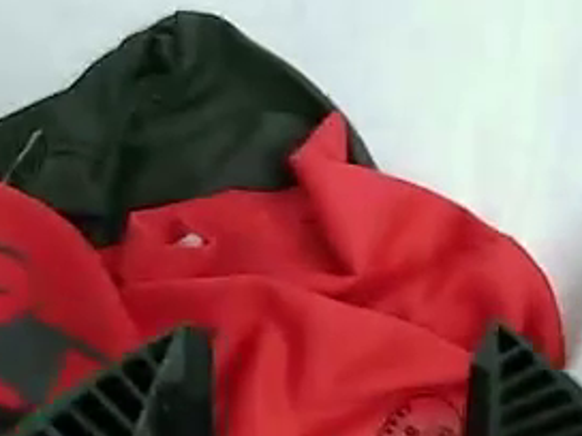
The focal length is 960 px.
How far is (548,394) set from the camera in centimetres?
11.0

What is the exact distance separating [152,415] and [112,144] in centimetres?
19.3

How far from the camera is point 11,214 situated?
0.259 m

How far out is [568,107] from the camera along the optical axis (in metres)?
0.283

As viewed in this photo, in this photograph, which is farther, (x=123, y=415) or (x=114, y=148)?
(x=114, y=148)

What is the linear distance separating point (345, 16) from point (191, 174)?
73 mm

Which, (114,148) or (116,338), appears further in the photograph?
(114,148)

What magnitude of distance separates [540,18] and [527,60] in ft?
0.047

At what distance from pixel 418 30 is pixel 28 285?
0.465ft

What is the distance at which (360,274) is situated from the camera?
10.02 inches

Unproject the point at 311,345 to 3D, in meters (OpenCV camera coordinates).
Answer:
(0.005, 0.032, 0.240)

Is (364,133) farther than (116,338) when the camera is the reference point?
Yes

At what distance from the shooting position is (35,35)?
0.338m

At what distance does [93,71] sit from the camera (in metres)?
0.304

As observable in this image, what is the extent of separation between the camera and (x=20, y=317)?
246 millimetres

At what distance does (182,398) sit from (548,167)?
18.9 centimetres

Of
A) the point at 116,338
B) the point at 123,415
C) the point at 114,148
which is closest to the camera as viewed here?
the point at 123,415

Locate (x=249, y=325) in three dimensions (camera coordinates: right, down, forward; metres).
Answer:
(-0.010, 0.027, 0.241)

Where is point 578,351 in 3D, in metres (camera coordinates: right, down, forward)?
(0.077, 0.036, 0.264)

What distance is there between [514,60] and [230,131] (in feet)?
0.288

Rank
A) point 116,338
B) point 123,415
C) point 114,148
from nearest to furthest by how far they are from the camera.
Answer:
1. point 123,415
2. point 116,338
3. point 114,148

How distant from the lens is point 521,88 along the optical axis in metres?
0.288

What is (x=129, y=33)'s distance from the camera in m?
0.329
